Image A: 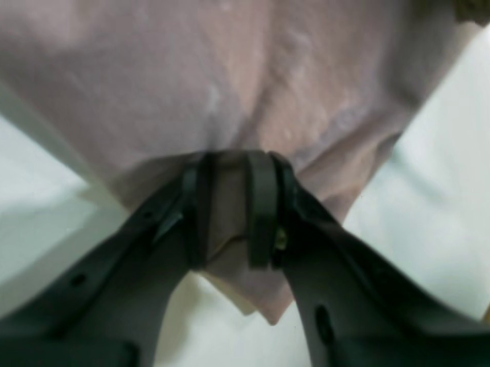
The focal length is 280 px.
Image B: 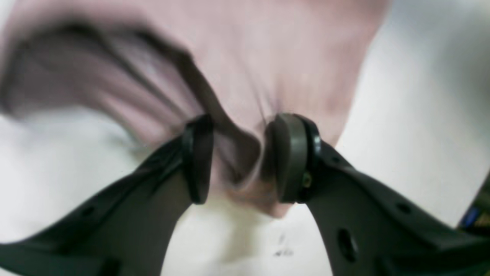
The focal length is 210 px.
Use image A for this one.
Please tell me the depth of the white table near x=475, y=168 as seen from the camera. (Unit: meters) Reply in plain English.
About 0.208 m.
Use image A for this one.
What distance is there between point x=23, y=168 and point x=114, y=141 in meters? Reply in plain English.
0.031 m or so.
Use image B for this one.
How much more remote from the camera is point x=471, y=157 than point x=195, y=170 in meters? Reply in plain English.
0.068 m.
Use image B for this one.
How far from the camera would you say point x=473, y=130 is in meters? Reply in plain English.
I'd estimate 0.157 m.
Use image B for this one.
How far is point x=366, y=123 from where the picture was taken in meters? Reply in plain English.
Roughly 0.161 m from the viewpoint.
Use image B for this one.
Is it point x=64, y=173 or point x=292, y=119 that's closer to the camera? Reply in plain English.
The closer one is point x=292, y=119.
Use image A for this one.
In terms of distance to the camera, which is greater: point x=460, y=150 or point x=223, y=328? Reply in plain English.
Point x=460, y=150 is farther.
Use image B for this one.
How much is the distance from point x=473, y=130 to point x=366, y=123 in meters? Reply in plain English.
I'd say 0.083 m.
